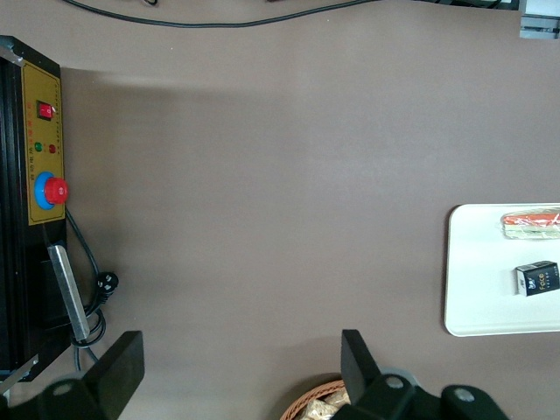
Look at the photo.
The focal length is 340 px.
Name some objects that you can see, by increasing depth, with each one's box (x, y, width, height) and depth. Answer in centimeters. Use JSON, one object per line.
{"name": "black control box", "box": [0, 36, 70, 345], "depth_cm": 45.0}
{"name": "plastic wrapped snack", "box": [325, 388, 25, 21], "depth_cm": 61.0}
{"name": "brown wicker basket", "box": [280, 380, 65, 40], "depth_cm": 61.3}
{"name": "plastic wrapped snack", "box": [501, 207, 59, 32], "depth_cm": 63.6}
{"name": "white tray", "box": [444, 203, 116, 133], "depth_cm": 65.9}

